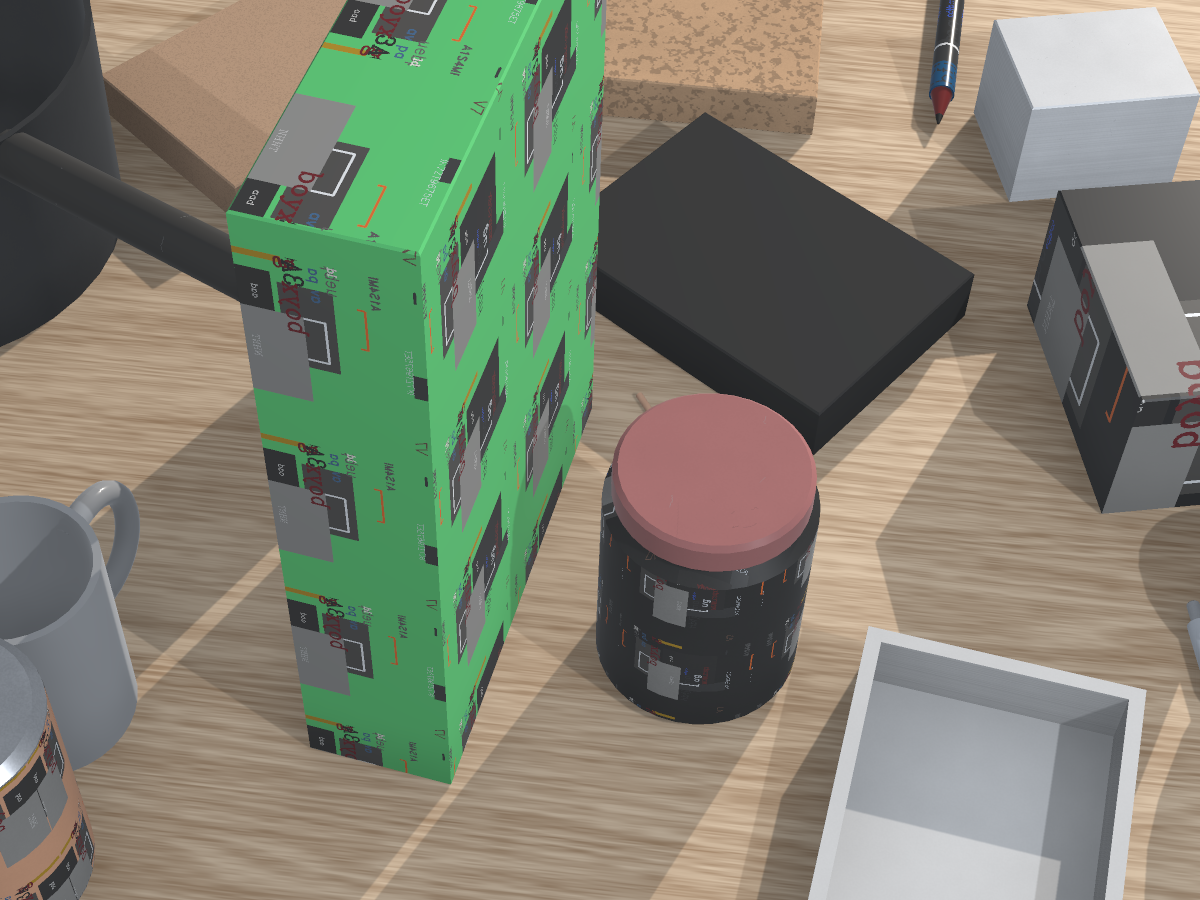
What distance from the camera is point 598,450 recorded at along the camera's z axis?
92.2cm

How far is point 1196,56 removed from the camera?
1105 millimetres

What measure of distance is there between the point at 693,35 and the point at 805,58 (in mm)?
59

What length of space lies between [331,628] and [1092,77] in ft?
1.587

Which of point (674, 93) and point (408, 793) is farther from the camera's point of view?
point (674, 93)

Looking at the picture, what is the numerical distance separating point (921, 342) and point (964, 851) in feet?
0.843

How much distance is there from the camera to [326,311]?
0.613m

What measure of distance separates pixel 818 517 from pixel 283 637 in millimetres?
233

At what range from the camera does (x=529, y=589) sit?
2.865 ft

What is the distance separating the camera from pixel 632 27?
1.068m

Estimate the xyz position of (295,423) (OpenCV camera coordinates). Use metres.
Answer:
(-0.097, -0.008, 0.660)

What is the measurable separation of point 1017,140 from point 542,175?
0.370m

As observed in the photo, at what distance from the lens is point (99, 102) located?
94.1 centimetres

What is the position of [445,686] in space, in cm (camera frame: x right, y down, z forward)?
(-5.7, 8.7, 75.7)

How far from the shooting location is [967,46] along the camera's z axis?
3.626 ft

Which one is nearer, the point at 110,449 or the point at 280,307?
the point at 280,307

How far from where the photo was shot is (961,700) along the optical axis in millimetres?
840

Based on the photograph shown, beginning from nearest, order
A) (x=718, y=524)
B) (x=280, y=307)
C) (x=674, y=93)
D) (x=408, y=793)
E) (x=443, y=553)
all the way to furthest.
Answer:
(x=280, y=307)
(x=443, y=553)
(x=718, y=524)
(x=408, y=793)
(x=674, y=93)

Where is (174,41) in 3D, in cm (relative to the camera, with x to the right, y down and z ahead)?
(-21.7, -20.8, 105.2)

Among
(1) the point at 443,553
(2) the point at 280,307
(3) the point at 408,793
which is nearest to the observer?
(2) the point at 280,307

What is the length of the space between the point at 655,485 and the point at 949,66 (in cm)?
41.4

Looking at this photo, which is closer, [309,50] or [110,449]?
[110,449]

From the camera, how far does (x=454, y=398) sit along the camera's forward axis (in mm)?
665
